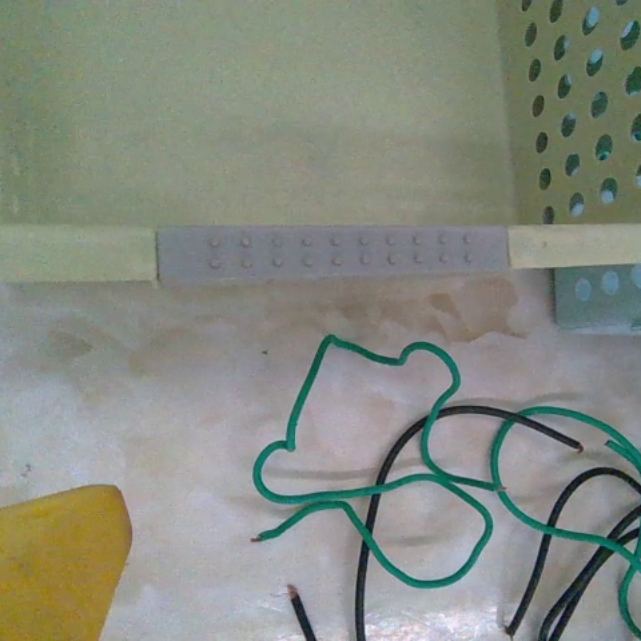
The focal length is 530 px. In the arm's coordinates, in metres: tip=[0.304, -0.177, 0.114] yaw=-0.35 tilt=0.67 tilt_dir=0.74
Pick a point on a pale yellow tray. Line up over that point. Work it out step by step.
Pale yellow tray: at (128, 119)
Spot straight below the gripper: (293, 454)
Error right in the picture ~ -0.060 m
Error up in the picture ~ 0.114 m
Picture right, in the arm's axes = (cos(yaw), sin(yaw)) = (cos(-0.35), sin(-0.35)) = (0.939, -0.343)
Picture up, in the arm's axes = (-sin(yaw), cos(yaw)) = (0.343, 0.939)
Move = error right * picture right + error up * picture up = -0.060 * (0.939, -0.343) + 0.114 * (0.343, 0.939) = (-0.017, 0.128) m
Target = tip + move = (0.304, -0.177) + (-0.017, 0.128) = (0.287, -0.049) m
Distance to move = sqrt((-0.017)**2 + 0.128**2) = 0.129 m
Lined up before the move (within 0.02 m)? 0.129 >= 0.02, so no
